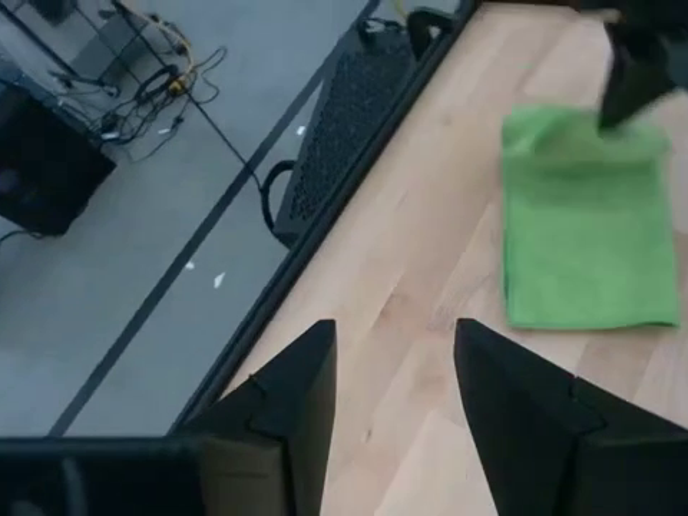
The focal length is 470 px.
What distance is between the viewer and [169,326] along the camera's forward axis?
1750mm

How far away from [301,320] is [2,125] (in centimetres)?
207.8

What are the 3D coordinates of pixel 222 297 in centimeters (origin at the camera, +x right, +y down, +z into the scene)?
(-44.4, 14.6, 171.5)

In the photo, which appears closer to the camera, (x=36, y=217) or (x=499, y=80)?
(x=499, y=80)

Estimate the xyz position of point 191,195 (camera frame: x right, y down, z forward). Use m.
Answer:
(-0.671, -0.273, 2.059)

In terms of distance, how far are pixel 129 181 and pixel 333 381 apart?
2.446 m

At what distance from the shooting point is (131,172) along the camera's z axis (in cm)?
231.0

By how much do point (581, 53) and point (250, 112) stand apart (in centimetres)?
185.1

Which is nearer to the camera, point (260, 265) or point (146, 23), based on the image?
point (260, 265)

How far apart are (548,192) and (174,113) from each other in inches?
91.16

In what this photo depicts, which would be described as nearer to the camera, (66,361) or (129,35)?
(66,361)

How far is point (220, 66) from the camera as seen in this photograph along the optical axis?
247.9cm

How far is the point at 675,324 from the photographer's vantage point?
1.235 ft

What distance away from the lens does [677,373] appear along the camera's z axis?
0.362m

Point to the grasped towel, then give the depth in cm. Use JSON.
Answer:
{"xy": [588, 237], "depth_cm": 44.2}

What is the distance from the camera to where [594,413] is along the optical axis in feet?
0.203

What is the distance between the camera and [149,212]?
210.6 cm

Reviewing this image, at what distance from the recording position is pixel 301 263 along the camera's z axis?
0.543 m
